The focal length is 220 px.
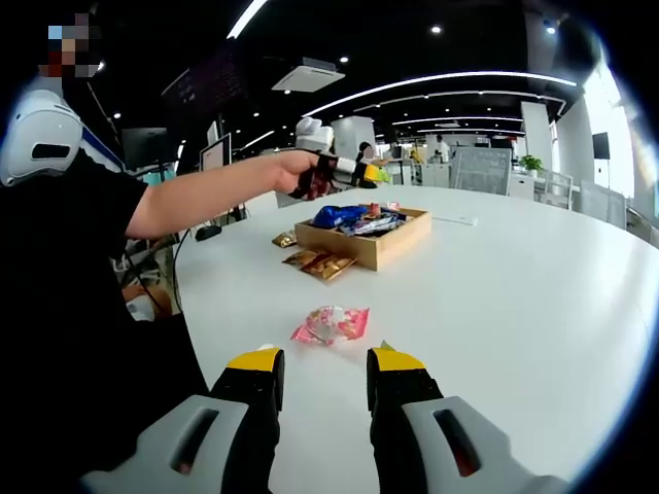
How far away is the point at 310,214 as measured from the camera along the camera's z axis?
28.15 inches

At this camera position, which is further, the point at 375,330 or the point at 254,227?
the point at 254,227

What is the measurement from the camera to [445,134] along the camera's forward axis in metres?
4.88

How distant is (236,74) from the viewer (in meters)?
0.61

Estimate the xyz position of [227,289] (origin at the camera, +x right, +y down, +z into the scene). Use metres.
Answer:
(-0.154, 0.061, 0.309)

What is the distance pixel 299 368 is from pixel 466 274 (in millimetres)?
245

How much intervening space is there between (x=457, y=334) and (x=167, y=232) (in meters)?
0.42

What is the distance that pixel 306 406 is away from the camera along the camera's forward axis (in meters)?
0.13

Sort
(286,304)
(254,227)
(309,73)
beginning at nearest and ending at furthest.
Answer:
(286,304), (254,227), (309,73)

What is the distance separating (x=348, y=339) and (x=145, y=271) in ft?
10.77

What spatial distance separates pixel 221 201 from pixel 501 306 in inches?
16.36

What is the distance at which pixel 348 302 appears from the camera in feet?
0.81

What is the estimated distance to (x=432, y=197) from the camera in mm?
776

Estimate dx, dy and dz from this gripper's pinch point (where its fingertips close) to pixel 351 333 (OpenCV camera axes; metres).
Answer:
(0.010, 0.015, 0.044)

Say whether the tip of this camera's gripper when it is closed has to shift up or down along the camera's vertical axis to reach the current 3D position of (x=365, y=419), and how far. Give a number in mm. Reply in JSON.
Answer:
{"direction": "down", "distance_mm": 59}

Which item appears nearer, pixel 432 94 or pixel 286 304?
pixel 286 304

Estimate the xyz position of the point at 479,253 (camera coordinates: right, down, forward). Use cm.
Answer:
(25.9, 0.5, 30.0)

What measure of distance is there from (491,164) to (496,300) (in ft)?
3.99

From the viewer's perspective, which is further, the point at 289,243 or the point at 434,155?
the point at 434,155

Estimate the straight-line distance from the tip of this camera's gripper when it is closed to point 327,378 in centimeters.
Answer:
5.4

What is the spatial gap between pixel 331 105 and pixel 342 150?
1337 millimetres

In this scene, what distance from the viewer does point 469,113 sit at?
13.680 feet

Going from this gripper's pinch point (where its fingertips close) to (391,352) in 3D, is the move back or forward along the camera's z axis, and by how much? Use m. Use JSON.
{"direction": "back", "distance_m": 0.033}

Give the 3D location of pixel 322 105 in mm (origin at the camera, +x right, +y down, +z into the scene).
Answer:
(-75, -3429, 4281)

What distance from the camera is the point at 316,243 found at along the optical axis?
397mm

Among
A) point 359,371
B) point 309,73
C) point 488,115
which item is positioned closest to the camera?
point 359,371

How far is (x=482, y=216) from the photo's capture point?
1.581 ft
